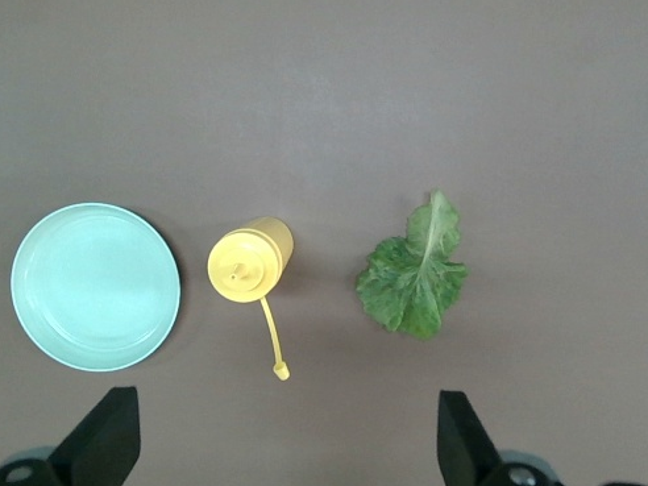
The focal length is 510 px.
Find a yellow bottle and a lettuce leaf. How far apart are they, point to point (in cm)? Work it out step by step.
Yellow bottle: at (250, 261), depth ≈ 43.6 cm
Lettuce leaf: at (414, 274), depth ≈ 58.1 cm
Offset across the image ≈ 16.6 cm
Depth offset = 58.1 - 43.6 = 14.5 cm
Total distance = √(offset across the image² + depth offset²) = √(16.6² + 14.5²) = 22.0 cm
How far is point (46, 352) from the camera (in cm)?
59.0
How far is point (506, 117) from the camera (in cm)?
58.8
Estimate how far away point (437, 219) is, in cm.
59.4
